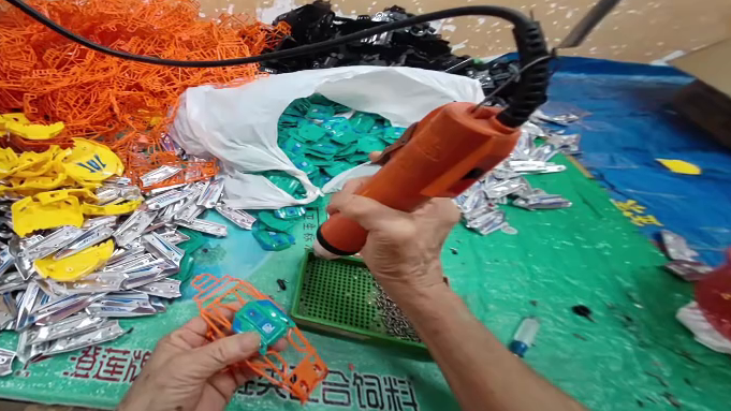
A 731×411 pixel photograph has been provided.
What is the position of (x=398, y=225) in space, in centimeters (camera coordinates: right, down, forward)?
(1.8, 1.5, 24.1)

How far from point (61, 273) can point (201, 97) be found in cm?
35.9

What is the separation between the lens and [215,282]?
291mm

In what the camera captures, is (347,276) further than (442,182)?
Yes

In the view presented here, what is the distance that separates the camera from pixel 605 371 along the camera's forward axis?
0.41 meters

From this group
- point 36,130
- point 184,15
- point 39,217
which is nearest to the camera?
point 39,217

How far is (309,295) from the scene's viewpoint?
35.0 centimetres

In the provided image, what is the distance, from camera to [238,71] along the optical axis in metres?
0.48

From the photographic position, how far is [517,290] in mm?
442

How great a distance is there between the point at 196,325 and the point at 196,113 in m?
0.35

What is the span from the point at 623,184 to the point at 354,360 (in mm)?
534

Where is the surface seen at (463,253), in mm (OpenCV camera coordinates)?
(100, 67, 462)

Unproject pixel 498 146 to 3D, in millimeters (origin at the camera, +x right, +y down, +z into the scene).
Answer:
(61, -40, 196)

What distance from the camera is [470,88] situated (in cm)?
50.6

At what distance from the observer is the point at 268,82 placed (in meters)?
0.45

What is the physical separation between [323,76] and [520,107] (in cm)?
33.5

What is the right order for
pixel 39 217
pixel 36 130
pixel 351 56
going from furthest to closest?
pixel 351 56, pixel 36 130, pixel 39 217

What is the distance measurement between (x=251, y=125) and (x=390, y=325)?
1.063 ft

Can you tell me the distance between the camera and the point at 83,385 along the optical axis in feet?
0.80

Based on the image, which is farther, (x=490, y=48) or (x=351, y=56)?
(x=490, y=48)

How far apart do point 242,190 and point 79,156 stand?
0.22 metres

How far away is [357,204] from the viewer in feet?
0.80
